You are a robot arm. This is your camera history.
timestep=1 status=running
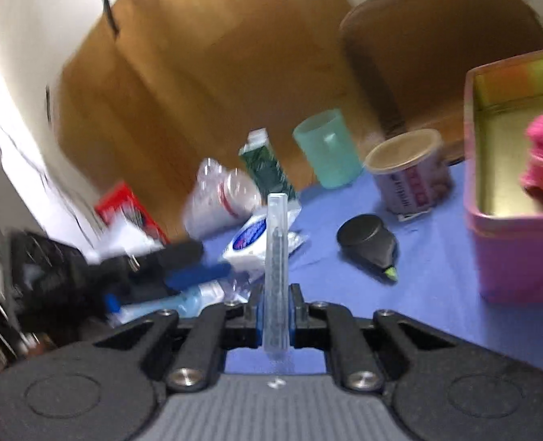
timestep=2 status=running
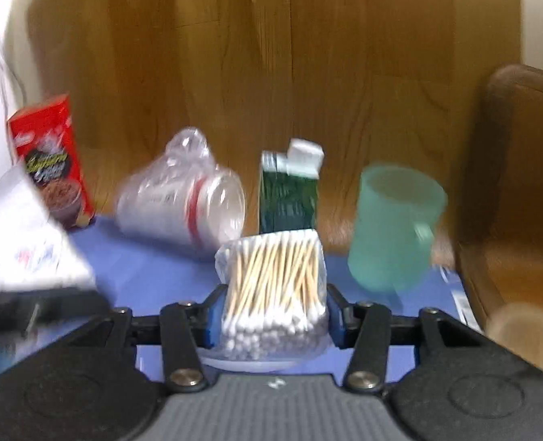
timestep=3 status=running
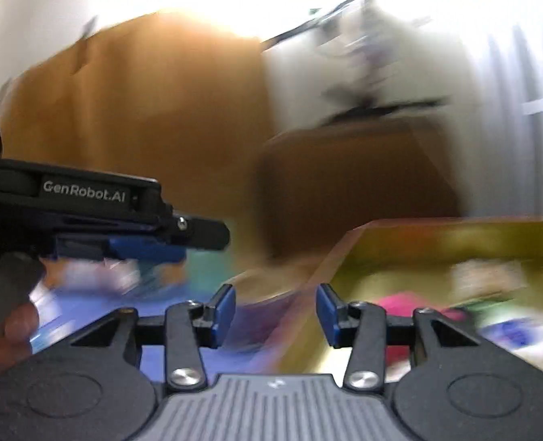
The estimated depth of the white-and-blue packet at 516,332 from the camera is 16.9 cm.
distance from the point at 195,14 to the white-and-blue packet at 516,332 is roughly 65.9 cm
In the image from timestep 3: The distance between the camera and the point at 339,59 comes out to 46.7 cm.
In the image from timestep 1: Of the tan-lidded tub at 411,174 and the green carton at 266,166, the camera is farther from the green carton.
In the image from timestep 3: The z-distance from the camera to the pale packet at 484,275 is 27.0 cm.
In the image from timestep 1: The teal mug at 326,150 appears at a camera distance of 41.3 cm.
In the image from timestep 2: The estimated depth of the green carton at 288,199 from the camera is 23.0 cm.
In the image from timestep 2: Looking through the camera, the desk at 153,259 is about 31.3 cm away.
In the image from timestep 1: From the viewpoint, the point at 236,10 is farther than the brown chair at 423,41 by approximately 6.8 cm.
